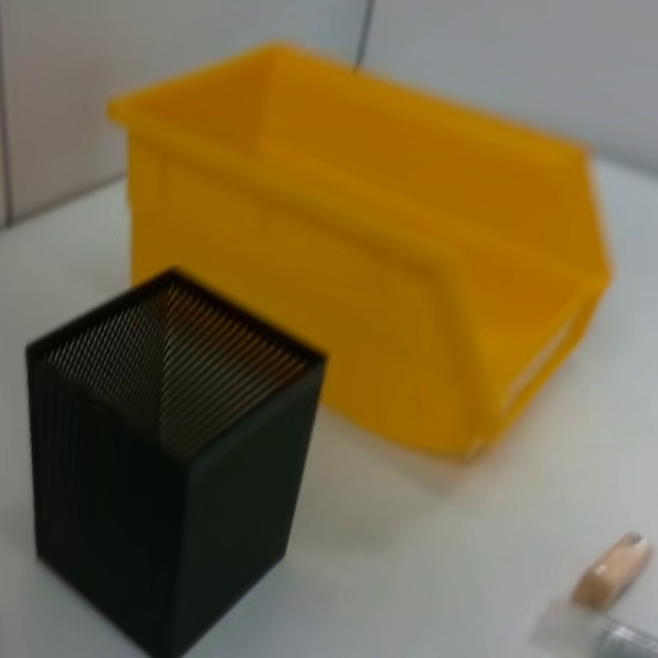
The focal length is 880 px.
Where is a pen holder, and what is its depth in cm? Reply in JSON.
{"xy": [171, 499], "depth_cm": 26.1}
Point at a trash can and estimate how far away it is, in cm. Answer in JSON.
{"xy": [368, 268], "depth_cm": 36.7}
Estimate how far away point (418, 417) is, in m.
0.391
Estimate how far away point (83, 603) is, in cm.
33.0
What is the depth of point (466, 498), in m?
0.394
